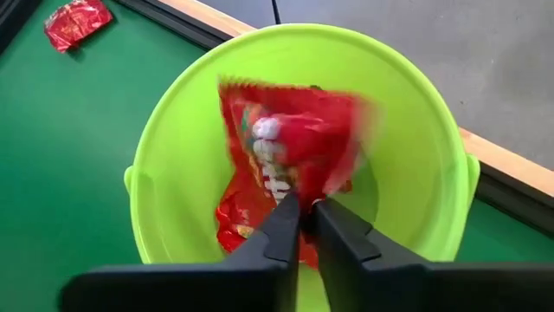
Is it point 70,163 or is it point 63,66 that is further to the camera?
point 63,66

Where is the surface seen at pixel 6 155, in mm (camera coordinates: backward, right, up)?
(-309, -307, 1)

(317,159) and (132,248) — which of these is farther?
(132,248)

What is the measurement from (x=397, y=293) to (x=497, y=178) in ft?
0.65

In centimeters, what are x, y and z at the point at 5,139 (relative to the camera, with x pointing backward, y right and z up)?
(-31.5, -31.3, 2.0)

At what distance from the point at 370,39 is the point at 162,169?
120 mm

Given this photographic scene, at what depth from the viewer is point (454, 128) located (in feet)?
0.36

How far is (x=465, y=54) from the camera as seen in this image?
3.493 ft

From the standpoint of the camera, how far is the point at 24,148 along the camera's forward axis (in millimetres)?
307

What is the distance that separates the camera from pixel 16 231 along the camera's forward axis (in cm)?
28.4

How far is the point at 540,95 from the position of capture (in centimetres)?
99.0

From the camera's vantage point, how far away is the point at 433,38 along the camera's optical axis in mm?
1100

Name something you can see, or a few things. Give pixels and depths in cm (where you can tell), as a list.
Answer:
- shiny red candy packet (294, 139)
- round lime green plastic bucket (415, 130): 13.6 cm

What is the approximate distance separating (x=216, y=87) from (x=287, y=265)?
11.9cm

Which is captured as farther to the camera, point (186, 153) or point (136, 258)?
point (136, 258)

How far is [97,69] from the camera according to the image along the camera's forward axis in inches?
12.22

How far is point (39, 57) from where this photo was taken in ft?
1.09

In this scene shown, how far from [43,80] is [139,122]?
0.15 meters
